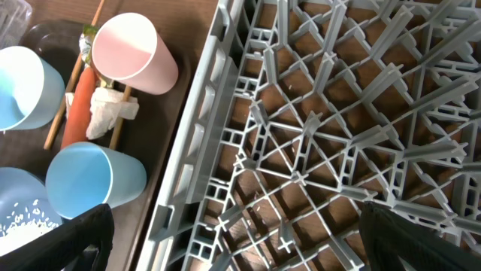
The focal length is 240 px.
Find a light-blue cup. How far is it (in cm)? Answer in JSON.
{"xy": [25, 86], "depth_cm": 37.0}
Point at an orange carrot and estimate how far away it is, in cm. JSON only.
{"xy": [79, 114], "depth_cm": 32.4}
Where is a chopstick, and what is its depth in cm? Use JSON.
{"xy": [57, 120], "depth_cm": 34.6}
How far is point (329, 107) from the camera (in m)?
0.276
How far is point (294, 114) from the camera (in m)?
0.282
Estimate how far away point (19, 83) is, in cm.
36.7
